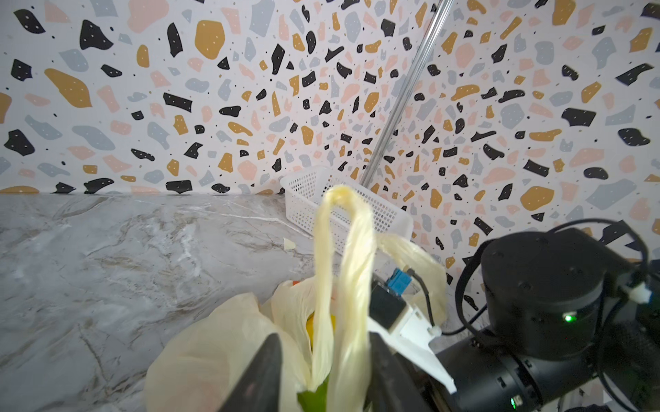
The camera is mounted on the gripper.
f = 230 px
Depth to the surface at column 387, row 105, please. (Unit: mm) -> About 827 millimeters.
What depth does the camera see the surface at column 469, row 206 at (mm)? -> About 713 millimeters.
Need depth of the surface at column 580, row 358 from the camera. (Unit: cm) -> About 17 centimeters.
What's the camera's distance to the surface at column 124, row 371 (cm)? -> About 28 centimeters.
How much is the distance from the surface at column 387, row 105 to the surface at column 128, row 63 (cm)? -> About 72 centimeters.
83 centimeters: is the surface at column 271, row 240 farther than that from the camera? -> No.
